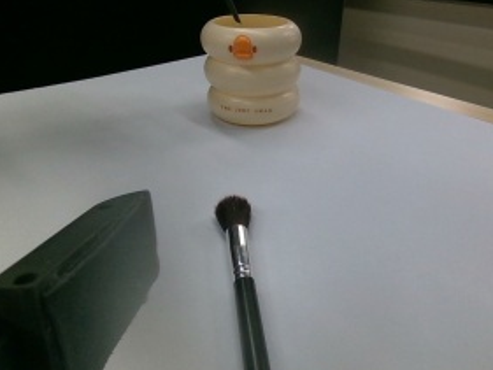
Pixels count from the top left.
more distant: the pot or the brush = pot
width (the pot) (millimeters) = 97
